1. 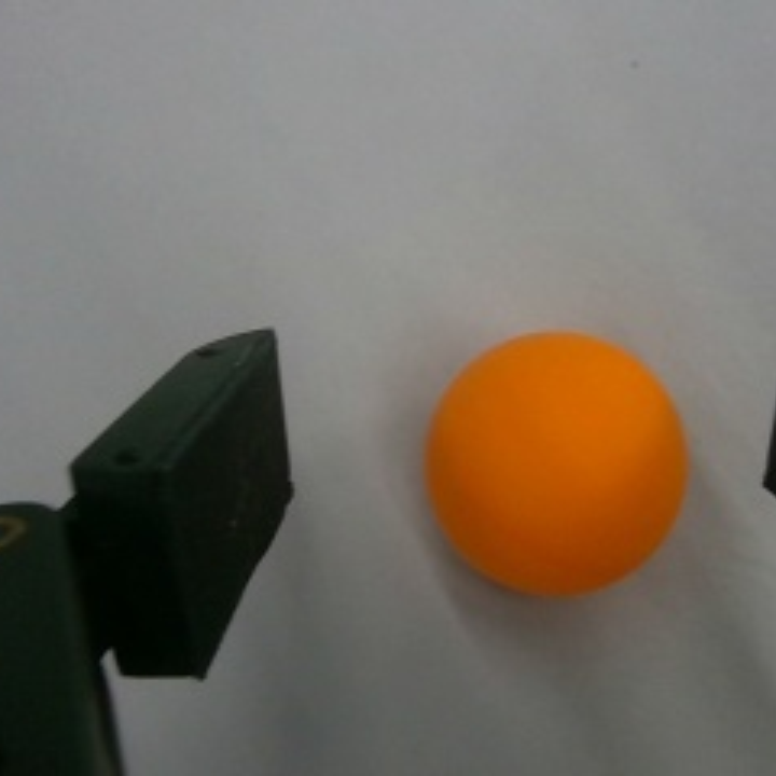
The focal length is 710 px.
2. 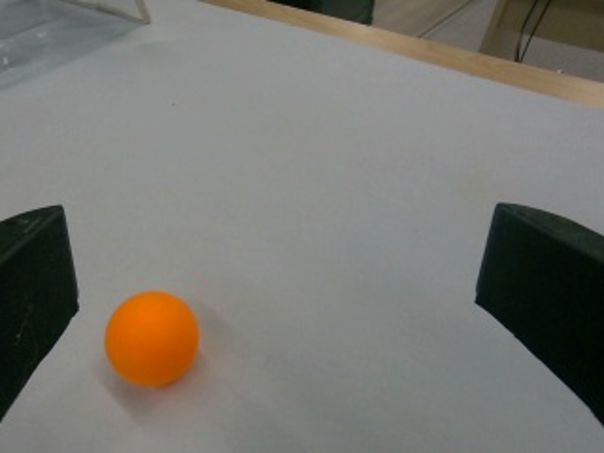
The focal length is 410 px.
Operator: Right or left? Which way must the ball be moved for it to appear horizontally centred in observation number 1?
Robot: left
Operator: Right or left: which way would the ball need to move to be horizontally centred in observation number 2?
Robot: right
